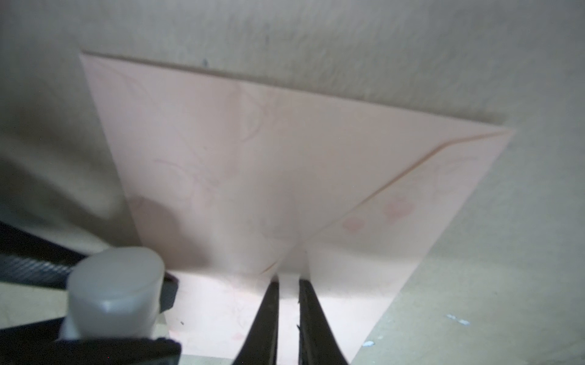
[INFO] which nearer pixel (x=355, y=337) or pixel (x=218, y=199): Pixel (x=218, y=199)
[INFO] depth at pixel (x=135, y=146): 5.6 cm
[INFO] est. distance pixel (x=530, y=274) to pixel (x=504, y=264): 1.3 cm
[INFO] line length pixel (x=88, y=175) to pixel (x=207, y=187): 3.8 cm
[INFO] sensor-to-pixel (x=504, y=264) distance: 7.7 cm
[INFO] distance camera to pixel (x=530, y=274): 7.9 cm
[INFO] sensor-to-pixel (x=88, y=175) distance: 6.4 cm
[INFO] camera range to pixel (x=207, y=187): 6.3 cm
